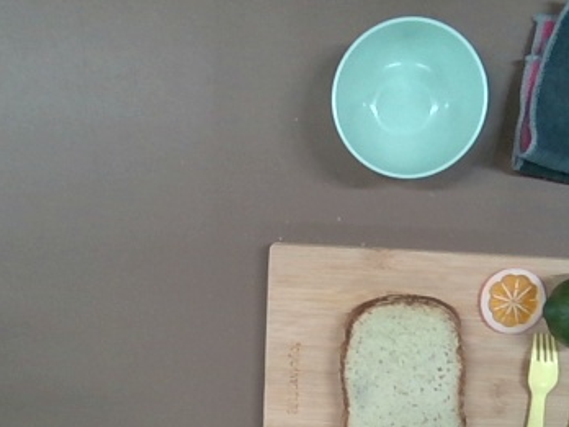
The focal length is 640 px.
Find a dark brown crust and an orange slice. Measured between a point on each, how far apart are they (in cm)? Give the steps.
Dark brown crust: pixel (396, 300), depth: about 54.9 cm
Orange slice: pixel (512, 293), depth: about 55.0 cm
Offset in the image plane: about 10.1 cm
Depth offset = 55.0 - 54.9 = 0.1 cm
Straight-line distance = sqrt(offset in the image plane^2 + depth offset^2) = sqrt(10.1^2 + 0.1^2) = 10.1 cm
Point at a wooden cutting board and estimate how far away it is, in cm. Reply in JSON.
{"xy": [316, 283], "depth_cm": 56.0}
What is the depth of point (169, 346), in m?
0.590
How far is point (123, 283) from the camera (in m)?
0.580
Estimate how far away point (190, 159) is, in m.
0.555
